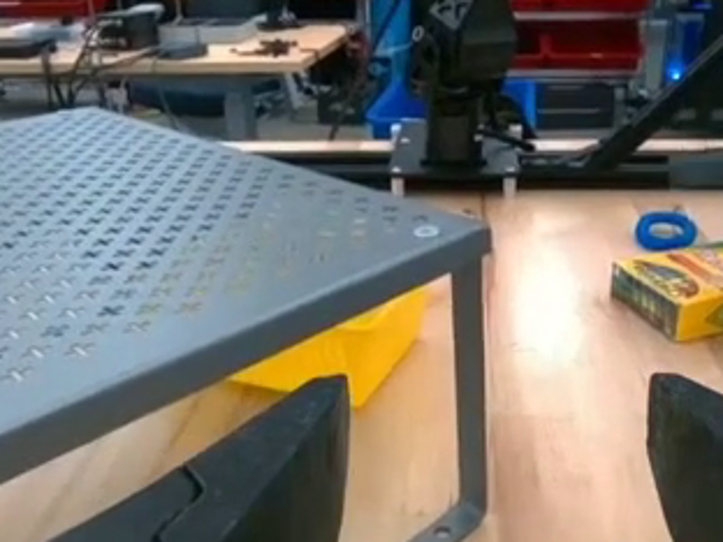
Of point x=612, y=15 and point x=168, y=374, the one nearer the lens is point x=168, y=374.
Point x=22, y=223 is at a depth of 288 mm.
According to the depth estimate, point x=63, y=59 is 1957 mm from the camera.
